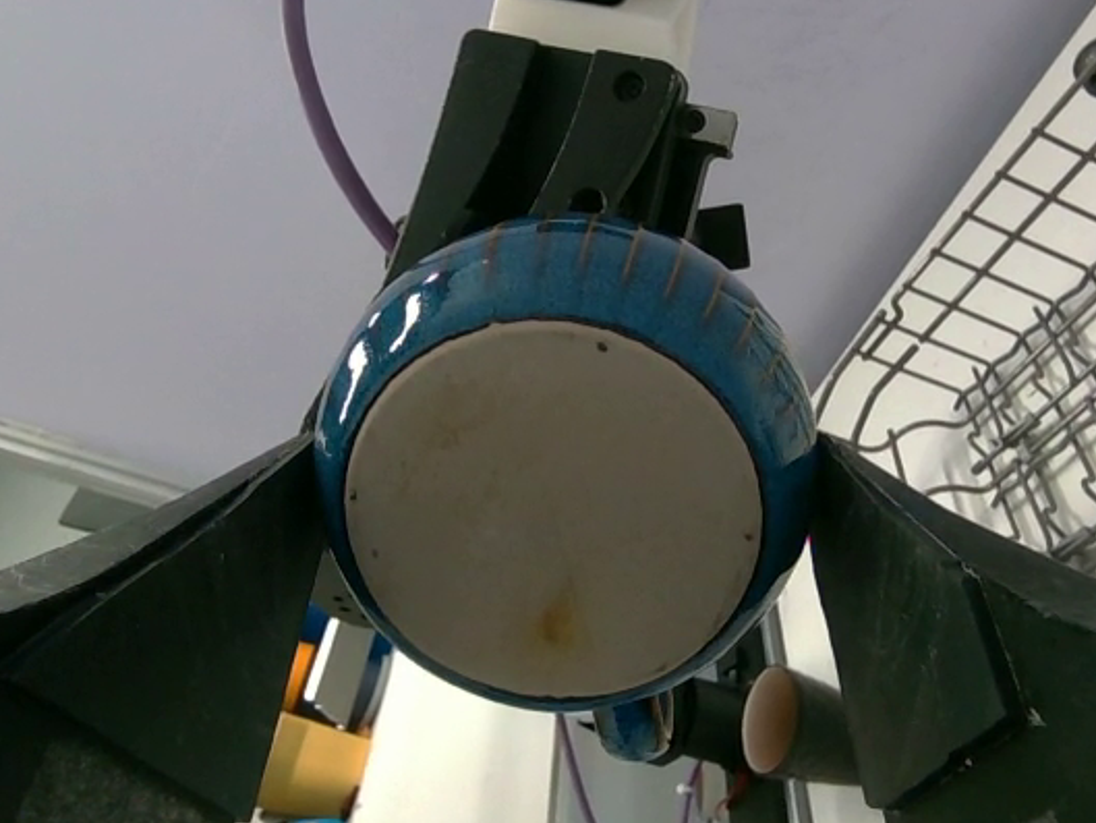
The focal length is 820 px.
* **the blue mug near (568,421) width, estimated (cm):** 8
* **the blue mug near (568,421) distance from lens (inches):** 5
